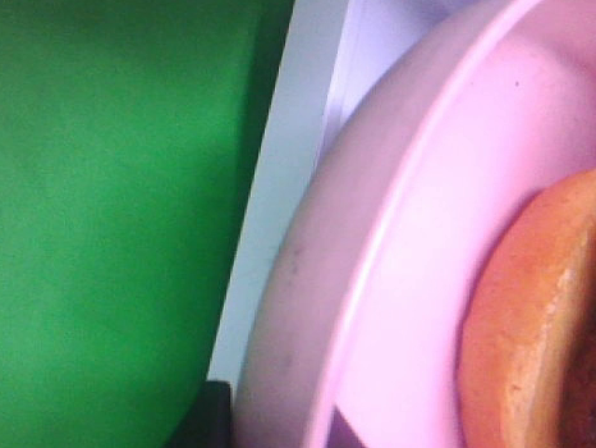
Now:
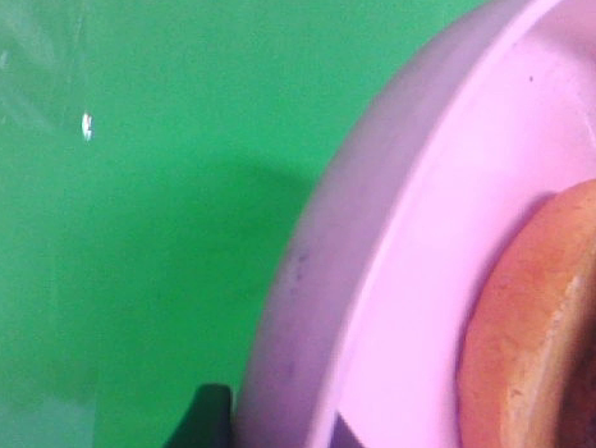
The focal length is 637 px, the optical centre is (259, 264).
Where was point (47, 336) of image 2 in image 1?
out of view
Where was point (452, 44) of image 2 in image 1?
moved
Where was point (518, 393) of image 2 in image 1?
moved
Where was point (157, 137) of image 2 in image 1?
out of view
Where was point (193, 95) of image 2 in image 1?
out of view
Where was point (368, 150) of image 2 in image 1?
moved
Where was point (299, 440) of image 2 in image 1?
moved
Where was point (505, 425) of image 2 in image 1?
moved
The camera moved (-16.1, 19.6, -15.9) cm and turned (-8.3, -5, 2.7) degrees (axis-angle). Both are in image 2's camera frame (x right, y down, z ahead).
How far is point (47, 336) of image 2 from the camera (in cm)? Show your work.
Match in image 1: out of view, so can't triangulate
Estimated depth ≈ 23.7 cm
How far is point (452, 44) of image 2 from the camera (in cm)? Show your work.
Match in image 1: it moved, so can't triangulate
Estimated depth ≈ 9.8 cm
